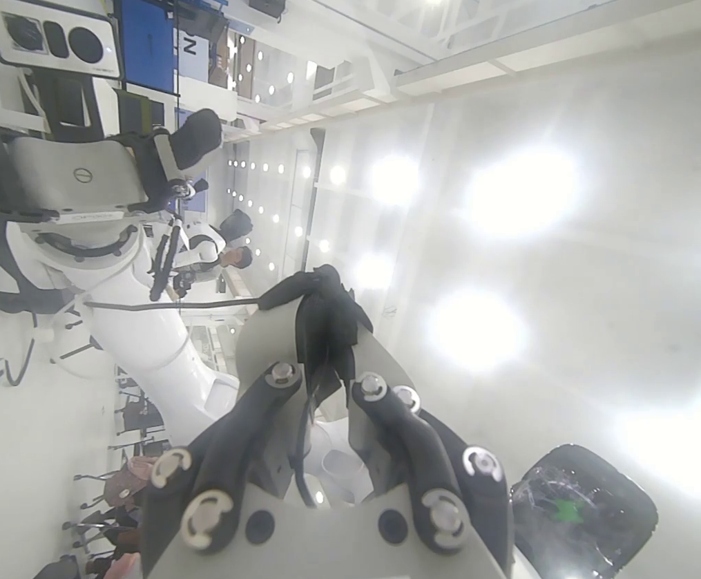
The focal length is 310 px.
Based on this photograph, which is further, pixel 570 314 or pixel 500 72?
pixel 500 72

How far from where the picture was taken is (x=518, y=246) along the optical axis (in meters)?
3.681

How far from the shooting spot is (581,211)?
128.90 inches

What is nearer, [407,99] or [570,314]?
[570,314]

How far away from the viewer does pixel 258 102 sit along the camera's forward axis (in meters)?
6.236

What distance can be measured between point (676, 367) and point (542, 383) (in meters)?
0.961

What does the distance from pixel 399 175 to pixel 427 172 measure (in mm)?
499

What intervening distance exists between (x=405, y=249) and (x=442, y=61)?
2872 millimetres

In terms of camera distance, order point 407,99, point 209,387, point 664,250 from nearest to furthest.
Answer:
point 209,387 → point 664,250 → point 407,99

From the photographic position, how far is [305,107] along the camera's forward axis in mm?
6224

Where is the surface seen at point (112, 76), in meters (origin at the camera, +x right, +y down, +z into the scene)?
(-0.164, -0.144, 0.212)

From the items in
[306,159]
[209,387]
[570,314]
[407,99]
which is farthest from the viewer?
[306,159]

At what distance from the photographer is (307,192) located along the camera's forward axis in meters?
6.514

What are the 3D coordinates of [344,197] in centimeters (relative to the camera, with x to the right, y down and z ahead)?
(-14.6, -169.8, 589.8)

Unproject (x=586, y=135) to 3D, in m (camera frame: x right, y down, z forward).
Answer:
(2.442, -1.577, 3.463)

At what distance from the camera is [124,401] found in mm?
3629

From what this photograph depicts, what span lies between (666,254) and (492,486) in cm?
368.8

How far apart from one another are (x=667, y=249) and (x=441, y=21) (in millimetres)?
4348

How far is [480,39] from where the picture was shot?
16.120 ft

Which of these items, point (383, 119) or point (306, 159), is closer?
point (383, 119)

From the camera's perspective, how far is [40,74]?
0.194m

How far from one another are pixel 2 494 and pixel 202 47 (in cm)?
619.7

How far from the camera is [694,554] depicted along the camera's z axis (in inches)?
96.58
